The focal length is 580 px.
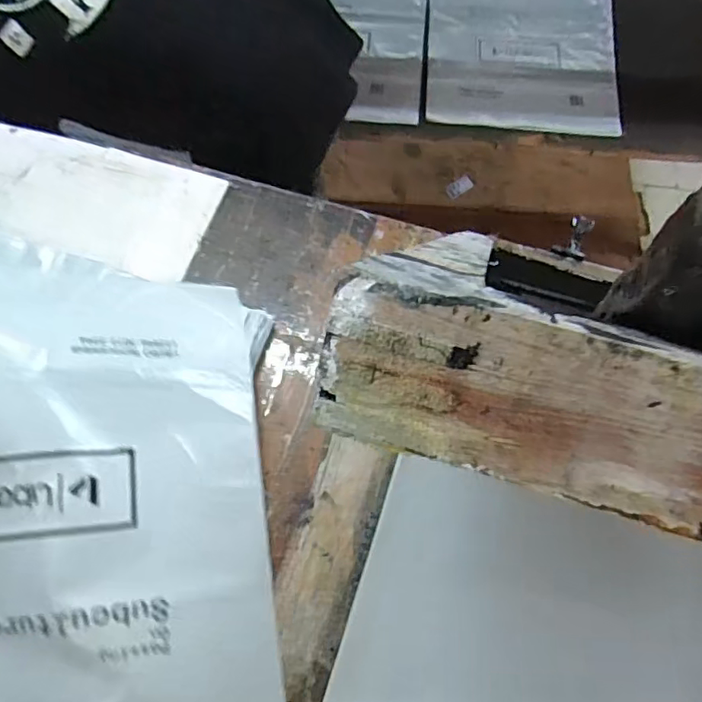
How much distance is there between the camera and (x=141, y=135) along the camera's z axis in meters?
0.88

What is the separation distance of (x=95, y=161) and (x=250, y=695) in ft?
2.11

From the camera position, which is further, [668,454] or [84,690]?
[84,690]

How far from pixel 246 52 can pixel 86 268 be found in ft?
1.43

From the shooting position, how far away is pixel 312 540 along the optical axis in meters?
0.55

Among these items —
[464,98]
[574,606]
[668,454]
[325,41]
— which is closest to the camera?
[668,454]

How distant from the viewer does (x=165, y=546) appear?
52.3 centimetres

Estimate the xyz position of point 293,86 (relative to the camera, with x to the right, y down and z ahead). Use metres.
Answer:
(-0.086, -0.406, 0.929)

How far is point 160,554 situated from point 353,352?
0.46 m

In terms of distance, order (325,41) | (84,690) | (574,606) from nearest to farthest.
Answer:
(84,690) < (574,606) < (325,41)

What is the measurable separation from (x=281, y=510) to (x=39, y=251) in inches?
15.59

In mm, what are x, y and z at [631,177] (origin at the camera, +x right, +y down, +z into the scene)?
(870, -531, 1774)

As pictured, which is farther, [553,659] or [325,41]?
[325,41]

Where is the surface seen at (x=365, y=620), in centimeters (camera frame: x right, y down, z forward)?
(1.4, 25.4, 52.5)

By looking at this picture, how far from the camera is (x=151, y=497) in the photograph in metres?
0.54

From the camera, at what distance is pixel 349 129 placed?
1.29 metres

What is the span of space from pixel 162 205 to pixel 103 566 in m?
0.43

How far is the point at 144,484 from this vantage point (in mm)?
538

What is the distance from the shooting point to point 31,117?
2.844 ft

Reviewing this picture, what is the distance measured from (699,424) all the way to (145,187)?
741 mm

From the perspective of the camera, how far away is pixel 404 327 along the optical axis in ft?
0.42

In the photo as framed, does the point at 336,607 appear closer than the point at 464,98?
Yes

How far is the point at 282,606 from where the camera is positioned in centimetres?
52.5
